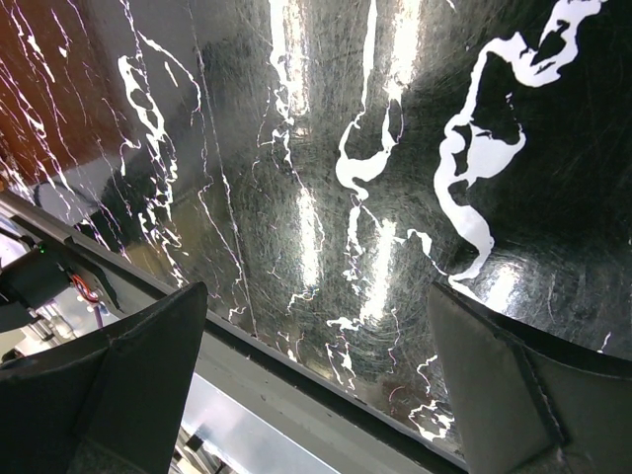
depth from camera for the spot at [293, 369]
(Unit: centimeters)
It's about 30.4cm away.

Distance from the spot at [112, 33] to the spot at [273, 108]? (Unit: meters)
About 0.097m.

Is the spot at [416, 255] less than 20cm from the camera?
Yes.

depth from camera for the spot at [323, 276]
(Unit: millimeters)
Estimated at 203mm.

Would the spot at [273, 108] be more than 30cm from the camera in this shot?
No.

